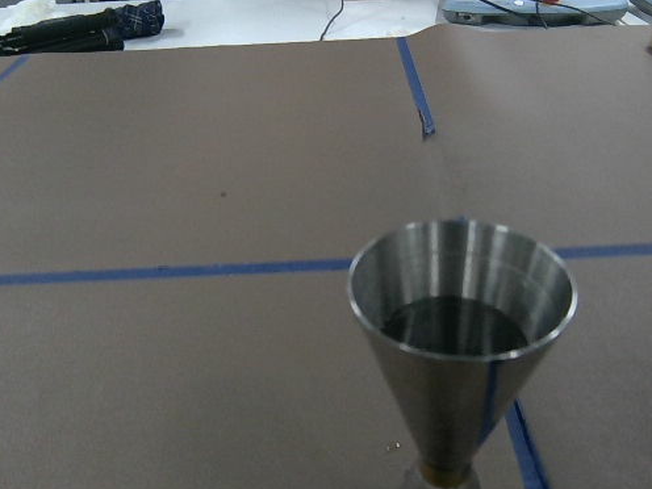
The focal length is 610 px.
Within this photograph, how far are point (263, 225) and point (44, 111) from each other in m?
0.285

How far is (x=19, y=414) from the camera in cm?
25.9

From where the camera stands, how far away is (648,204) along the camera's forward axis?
1.173 feet

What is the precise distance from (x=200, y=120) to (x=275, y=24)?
65.7cm

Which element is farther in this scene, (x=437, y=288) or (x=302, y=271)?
(x=302, y=271)

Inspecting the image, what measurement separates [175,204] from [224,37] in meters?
0.734

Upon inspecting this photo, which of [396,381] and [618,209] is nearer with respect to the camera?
[396,381]

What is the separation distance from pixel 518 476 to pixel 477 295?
0.103 metres

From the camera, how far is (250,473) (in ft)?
0.743

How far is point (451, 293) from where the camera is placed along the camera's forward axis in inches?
5.98

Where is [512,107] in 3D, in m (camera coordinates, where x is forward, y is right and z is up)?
(0.484, 0.148, 0.109)

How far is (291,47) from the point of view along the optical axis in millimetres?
639

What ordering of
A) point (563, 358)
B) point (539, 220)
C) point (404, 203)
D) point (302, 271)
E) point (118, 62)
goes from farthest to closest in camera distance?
point (118, 62), point (404, 203), point (539, 220), point (302, 271), point (563, 358)

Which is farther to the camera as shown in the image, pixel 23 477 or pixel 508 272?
pixel 23 477

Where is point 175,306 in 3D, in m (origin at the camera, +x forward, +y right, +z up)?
(0.309, -0.075, -0.031)

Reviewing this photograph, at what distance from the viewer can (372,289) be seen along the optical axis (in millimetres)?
144

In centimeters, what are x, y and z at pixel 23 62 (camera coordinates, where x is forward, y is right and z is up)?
(64.9, -31.5, 18.9)

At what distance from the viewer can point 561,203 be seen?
14.37 inches

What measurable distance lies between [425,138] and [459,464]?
323mm

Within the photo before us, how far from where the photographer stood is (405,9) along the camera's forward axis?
1126 millimetres

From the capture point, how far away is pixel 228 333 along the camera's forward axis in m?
0.290

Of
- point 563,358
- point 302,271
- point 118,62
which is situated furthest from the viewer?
point 118,62

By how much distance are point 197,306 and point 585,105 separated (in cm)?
34.8
